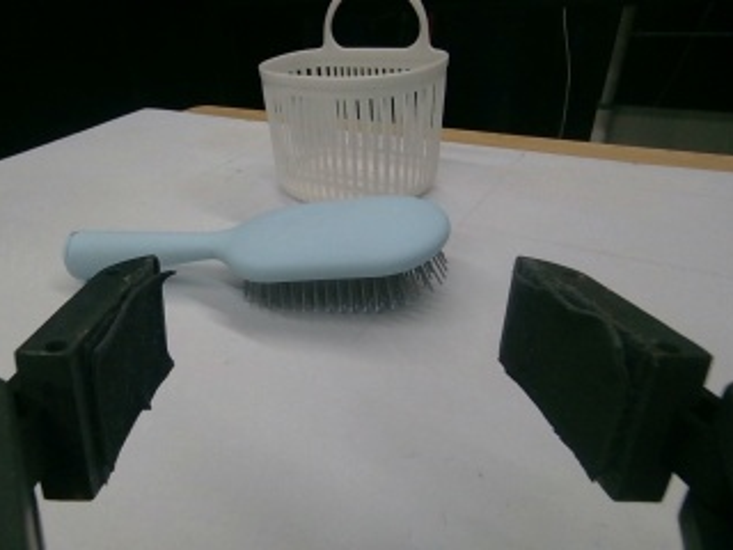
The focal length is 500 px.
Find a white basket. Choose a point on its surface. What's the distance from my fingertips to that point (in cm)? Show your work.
Where the fingertips would meet: pixel (334, 303), depth ≈ 11.2 cm
White basket: pixel (353, 97), depth ≈ 30.4 cm
Ahead = object depth - fingertip depth = 30.4 - 11.2 = 19.2 cm
Right of the fingertips ≈ 2.7 cm
Down from the fingertips ≈ -11.5 cm
Distance = √(ahead² + right² + down²) = √(19.2² + 2.7² + (-11.5)²) = 22.5 cm
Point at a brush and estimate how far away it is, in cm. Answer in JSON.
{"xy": [344, 257], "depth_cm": 22.9}
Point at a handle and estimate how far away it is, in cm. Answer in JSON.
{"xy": [97, 248], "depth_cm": 29.4}
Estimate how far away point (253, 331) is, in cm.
25.3
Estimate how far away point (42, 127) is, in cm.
91.2
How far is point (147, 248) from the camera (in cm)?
28.6
